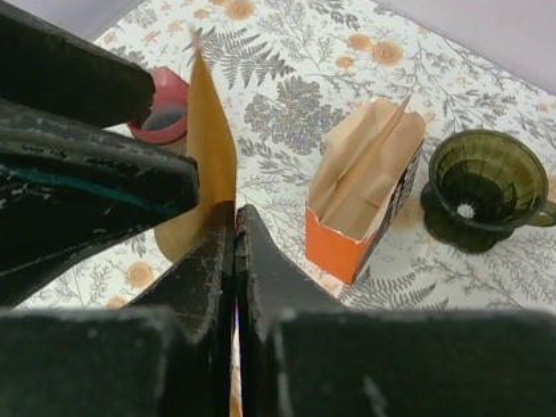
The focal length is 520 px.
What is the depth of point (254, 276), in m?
0.09
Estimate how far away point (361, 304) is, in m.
0.52
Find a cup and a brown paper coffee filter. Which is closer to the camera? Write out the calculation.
Cup: pixel (487, 187), depth ≈ 53.6 cm
Brown paper coffee filter: pixel (210, 144), depth ≈ 13.4 cm
Depths: 13.4 < 53.6
Closer: brown paper coffee filter
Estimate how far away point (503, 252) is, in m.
0.53
